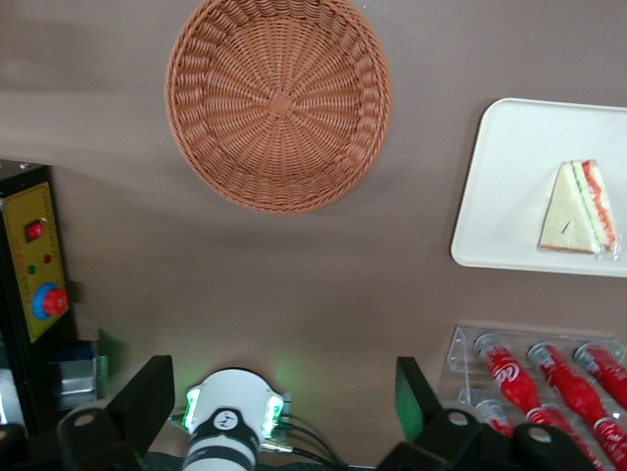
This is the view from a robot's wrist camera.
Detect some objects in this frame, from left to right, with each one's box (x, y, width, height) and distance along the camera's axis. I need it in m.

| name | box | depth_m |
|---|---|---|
| black yellow control box | [0, 160, 75, 273] | 0.579 |
| round wicker basket | [166, 0, 225, 213] | 0.534 |
| white rectangular tray | [452, 98, 175, 179] | 0.564 |
| red soda bottle | [474, 333, 67, 81] | 0.591 |
| red soda bottle | [526, 404, 78, 67] | 0.561 |
| red soda bottle | [528, 342, 80, 86] | 0.595 |
| sandwich | [539, 160, 80, 94] | 0.543 |
| red soda bottle | [574, 343, 53, 66] | 0.671 |

